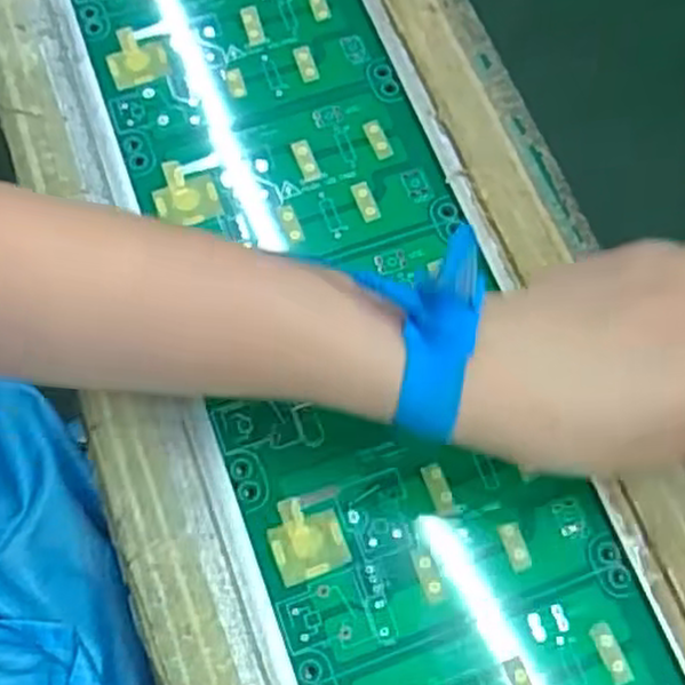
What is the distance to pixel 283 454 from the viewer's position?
1.142ft

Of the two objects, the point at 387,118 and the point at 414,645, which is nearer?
the point at 414,645

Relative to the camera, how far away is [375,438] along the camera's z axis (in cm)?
34.7

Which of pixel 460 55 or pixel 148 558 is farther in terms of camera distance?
pixel 460 55

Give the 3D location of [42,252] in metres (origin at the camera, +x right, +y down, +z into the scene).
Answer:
(-0.100, -0.030, 0.288)

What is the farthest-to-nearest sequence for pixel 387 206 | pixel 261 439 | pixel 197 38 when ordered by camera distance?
pixel 197 38, pixel 387 206, pixel 261 439

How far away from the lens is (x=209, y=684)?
0.302 m

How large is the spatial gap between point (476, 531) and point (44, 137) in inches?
10.51

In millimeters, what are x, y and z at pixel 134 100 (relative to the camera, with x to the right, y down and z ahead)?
(-101, -117, 421)

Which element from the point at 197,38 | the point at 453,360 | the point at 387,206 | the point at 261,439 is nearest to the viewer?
the point at 453,360

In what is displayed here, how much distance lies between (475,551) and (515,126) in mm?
199

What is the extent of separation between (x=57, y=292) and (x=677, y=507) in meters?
0.245

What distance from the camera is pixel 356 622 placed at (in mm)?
319

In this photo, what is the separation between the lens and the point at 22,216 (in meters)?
0.293

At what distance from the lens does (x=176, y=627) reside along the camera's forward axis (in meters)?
0.310

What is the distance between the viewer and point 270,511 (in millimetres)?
338

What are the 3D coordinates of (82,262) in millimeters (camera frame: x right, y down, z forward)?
(-86, -26, 285)

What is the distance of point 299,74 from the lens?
42.7 centimetres

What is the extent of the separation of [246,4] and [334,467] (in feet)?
0.823

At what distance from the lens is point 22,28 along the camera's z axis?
427 mm

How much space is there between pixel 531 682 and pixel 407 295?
159 mm

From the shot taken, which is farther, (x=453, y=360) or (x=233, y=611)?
(x=233, y=611)

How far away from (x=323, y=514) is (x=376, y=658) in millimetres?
60
